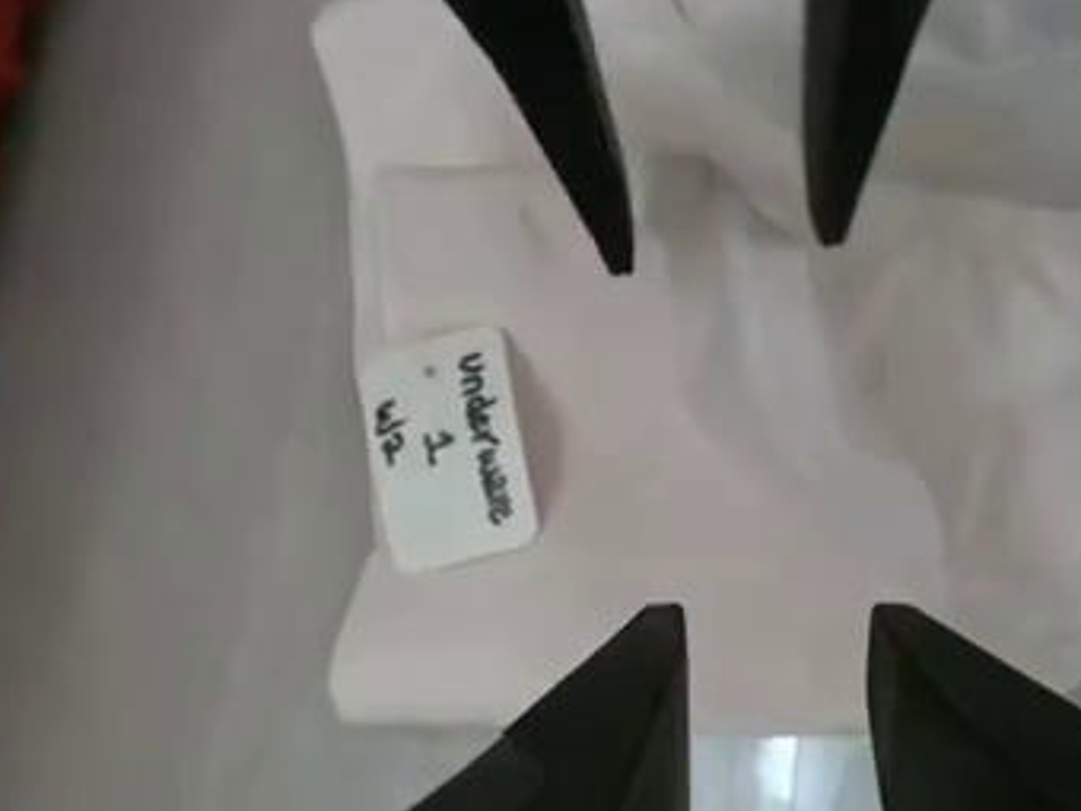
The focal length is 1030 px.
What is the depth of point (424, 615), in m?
0.205
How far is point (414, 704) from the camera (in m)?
0.201
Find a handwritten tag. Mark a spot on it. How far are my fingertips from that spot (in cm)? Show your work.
Where the fingertips would meet: at (775, 657), depth ≈ 11.0 cm
Handwritten tag: at (449, 450), depth ≈ 21.0 cm
Forward = object depth − fingertip depth = 21.0 − 11.0 = 10.0 cm
Right of the fingertips ≈ -5.7 cm
Down from the fingertips ≈ -2.5 cm
Distance = √(forward² + right² + down²) = √(10.0² + (-5.7)² + (-2.5)²) = 11.8 cm
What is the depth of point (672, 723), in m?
0.083
